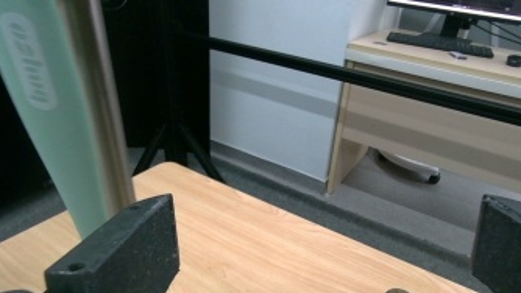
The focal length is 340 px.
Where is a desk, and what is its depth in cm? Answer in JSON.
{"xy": [481, 63], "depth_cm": 126.1}
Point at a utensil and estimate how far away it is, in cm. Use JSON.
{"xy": [42, 117], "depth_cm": 8.9}
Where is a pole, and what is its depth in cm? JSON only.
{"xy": [102, 100], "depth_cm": 9.4}
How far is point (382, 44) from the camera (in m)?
1.383
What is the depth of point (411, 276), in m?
0.525
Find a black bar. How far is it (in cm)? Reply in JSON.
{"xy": [401, 86], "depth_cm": 101.2}
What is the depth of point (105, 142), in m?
0.099
